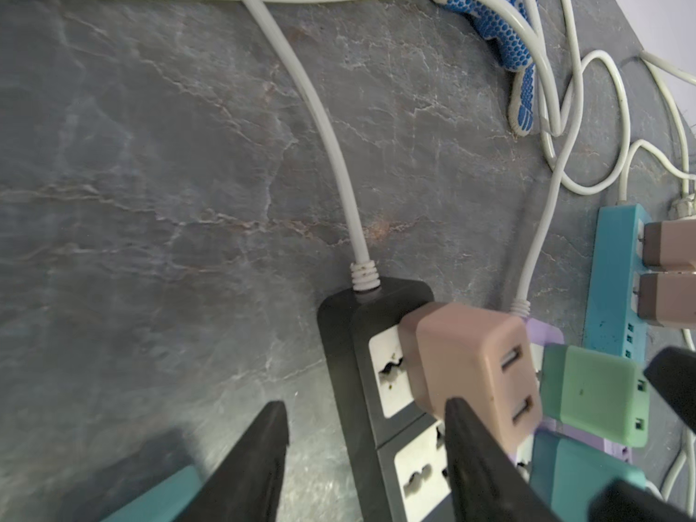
* **distance from fingertips to the teal power strip at (615, 331):** 0.287 metres
* **required lateral move for the plug at (677, 297):** Right
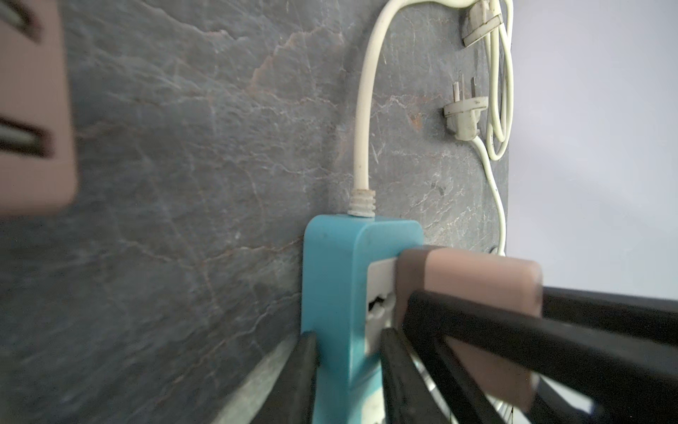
* **distance from fingertips to the plug at (462, 111):** 0.180 metres
